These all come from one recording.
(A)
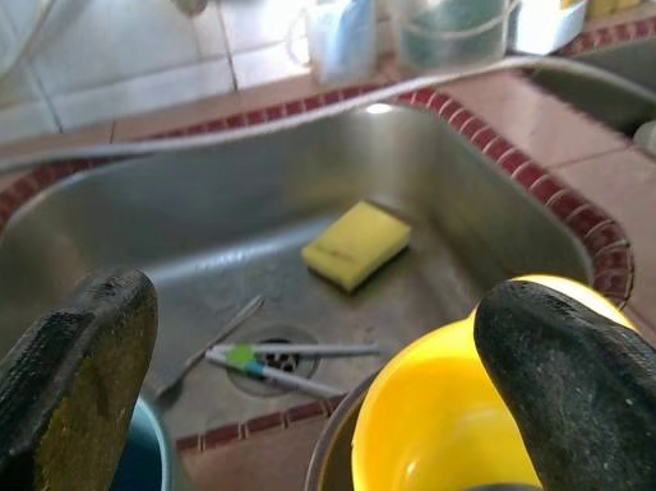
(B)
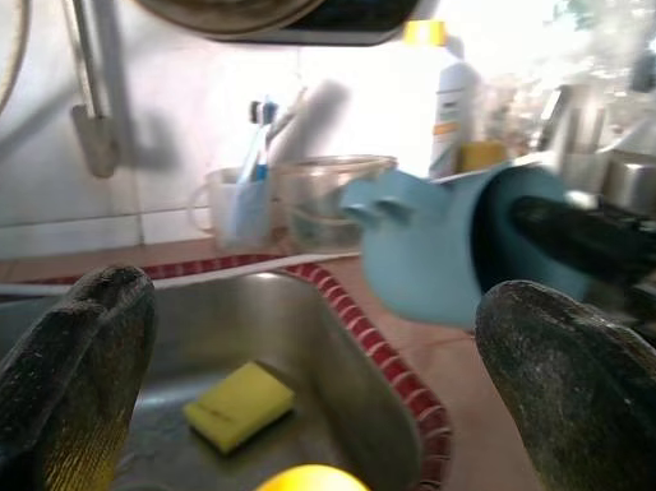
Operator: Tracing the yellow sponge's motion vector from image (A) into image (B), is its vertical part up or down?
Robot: down
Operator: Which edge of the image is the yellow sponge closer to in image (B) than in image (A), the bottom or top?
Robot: bottom
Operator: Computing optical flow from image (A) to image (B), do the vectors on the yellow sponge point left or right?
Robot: left
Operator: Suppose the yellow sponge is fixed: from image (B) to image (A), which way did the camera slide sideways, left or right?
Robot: left
